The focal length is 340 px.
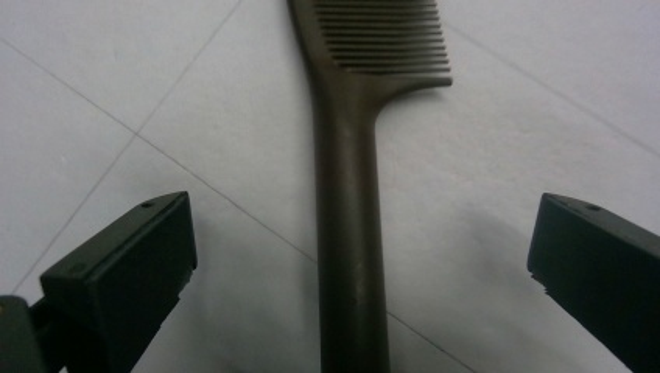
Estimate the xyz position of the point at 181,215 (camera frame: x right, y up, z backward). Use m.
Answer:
(-0.036, -0.007, -0.081)

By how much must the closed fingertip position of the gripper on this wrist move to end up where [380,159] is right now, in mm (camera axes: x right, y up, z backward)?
(8, 16, -2)

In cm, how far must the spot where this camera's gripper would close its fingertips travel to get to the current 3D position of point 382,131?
2.7

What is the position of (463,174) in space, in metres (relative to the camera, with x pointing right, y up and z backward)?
(0.045, 0.004, -0.113)

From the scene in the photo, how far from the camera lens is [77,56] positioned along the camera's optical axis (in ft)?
0.390

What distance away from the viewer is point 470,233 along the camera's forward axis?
0.365ft

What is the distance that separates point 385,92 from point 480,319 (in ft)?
0.259

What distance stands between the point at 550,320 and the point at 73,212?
0.527ft

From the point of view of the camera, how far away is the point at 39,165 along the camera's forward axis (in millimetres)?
115

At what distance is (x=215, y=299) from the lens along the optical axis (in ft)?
0.359

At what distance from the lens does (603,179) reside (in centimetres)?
11.3

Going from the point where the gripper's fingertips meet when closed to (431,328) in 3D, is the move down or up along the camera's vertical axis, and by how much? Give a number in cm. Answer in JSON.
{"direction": "down", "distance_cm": 3.9}

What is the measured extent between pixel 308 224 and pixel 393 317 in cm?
4.0

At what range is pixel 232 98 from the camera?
117mm

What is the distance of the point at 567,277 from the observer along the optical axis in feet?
0.247

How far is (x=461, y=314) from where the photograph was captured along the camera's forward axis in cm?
10.8

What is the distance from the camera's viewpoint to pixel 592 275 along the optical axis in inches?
2.72

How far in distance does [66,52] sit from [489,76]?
0.149 metres

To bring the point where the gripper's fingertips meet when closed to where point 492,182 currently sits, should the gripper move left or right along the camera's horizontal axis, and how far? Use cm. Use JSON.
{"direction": "right", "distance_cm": 4.6}

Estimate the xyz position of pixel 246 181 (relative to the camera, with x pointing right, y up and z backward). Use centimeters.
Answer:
(-2.8, 0.2, -11.4)

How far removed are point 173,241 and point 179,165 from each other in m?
0.044

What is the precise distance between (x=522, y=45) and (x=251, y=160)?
10.3 centimetres
